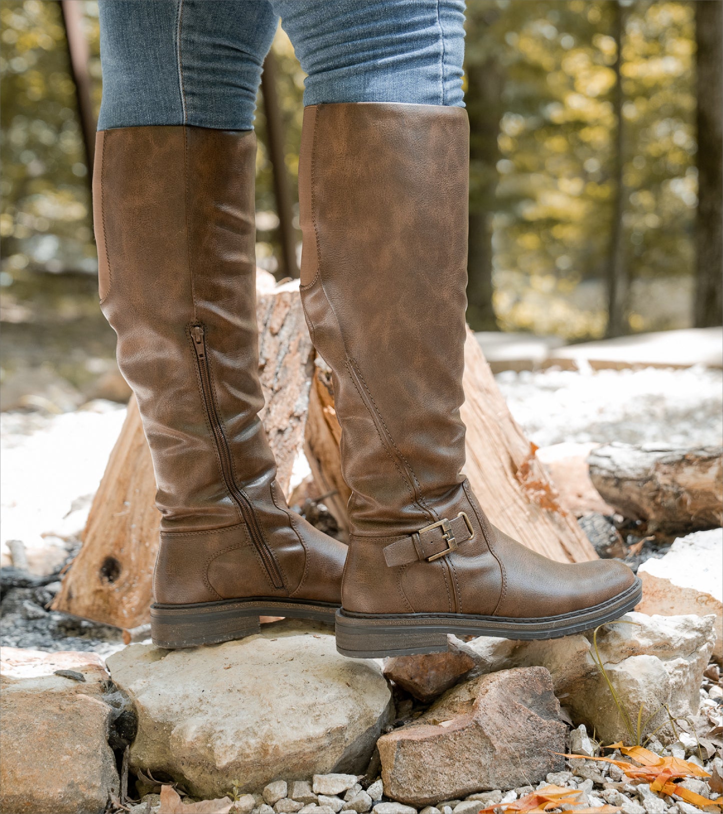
camera range to the split log near <133, 482>: 141.9 cm
the split log near <133, 482> ↔ the antique brass buckle near <447, 535> distance: 51.5 cm
viewer distance to the spot at <439, 453>: 102.4 cm
viewer distance to the brown leather boot near <417, 392>: 100.8 cm
spatial distance the boot sole near <441, 625> to the large flat stone near <253, 710>: 17.9 cm
depth reading for the antique brass buckle near <447, 535>: 104.0 cm
